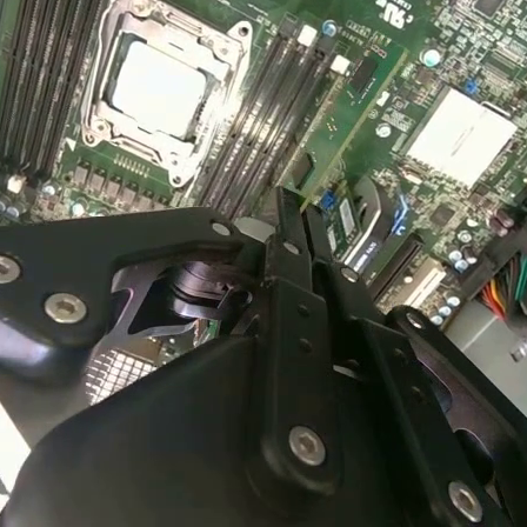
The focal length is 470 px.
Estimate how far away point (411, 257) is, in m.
0.292
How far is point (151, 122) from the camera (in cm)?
26.2
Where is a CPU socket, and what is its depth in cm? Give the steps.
Location: (160, 86)
Edge pixels: (98, 47), (233, 111)
Apparent size = sqrt((233 - 98)^2 + (111 - 47)^2) = 149 px
Physical size: about 7.9 cm
Depth = focal length * physical size / apparent size = 470 * 7.9 / 149 = 24.9 cm
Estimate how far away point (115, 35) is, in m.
0.241
